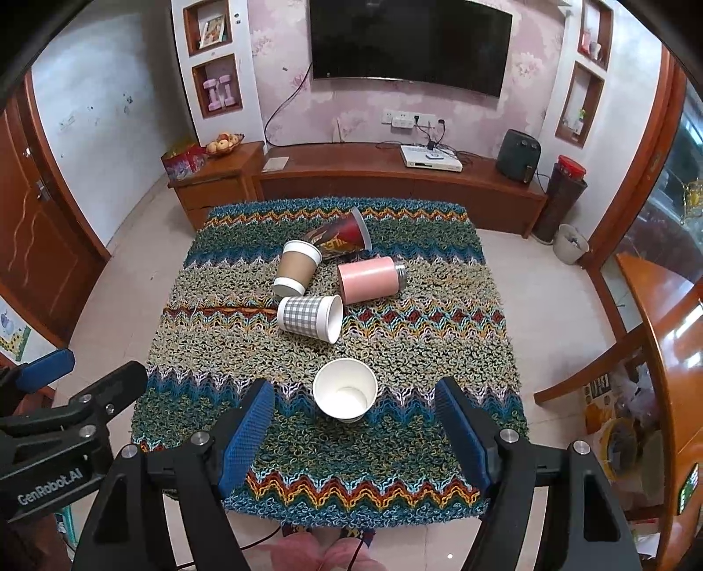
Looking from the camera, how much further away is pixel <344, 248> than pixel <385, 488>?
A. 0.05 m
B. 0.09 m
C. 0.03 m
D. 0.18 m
D
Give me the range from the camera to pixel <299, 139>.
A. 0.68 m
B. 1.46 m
B
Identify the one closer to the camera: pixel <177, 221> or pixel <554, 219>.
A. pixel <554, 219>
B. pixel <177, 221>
A
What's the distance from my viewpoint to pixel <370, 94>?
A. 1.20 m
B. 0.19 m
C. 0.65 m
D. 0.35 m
A
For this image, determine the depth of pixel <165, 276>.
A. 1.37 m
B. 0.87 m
A
